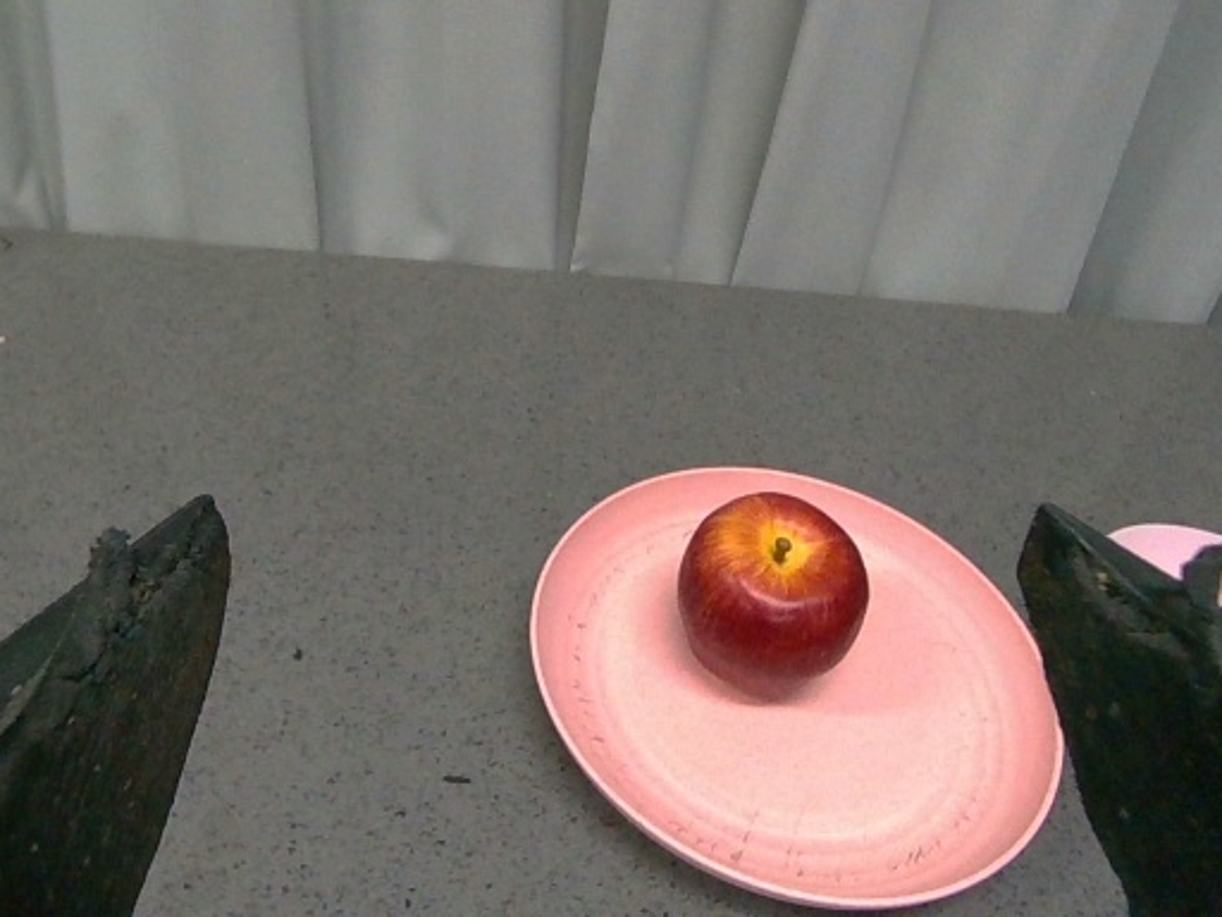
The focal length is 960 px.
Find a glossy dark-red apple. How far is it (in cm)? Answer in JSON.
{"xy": [772, 571], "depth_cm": 38.8}
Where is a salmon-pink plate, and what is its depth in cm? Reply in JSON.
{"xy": [889, 786], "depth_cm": 38.2}
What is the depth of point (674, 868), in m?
0.353
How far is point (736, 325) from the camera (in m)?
0.692
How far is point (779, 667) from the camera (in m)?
0.384
